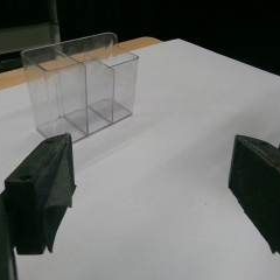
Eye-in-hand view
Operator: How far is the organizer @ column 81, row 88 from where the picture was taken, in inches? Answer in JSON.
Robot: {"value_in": 10.8}
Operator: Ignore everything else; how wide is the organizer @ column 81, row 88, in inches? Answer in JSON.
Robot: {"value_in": 5.3}
